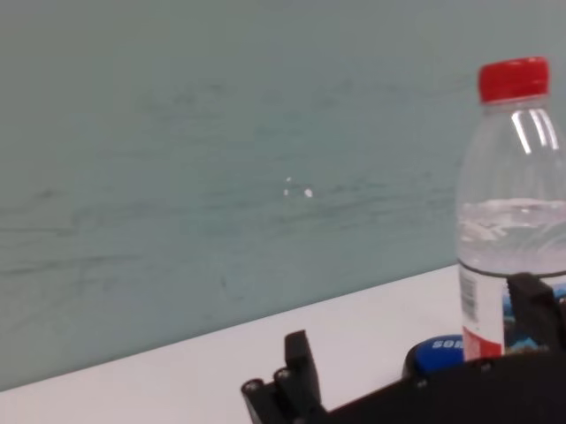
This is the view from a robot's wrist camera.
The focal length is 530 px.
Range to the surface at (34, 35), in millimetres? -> I'd say 435 mm.
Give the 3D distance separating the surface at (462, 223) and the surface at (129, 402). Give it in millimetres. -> approx 302 mm
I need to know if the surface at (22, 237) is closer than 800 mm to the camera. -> Yes.
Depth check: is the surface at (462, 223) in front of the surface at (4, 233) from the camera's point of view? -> Yes.
